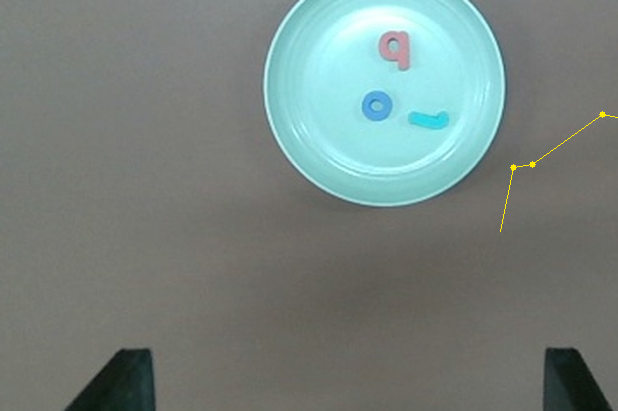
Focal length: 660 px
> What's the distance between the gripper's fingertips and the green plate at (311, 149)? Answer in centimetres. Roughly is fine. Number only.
40
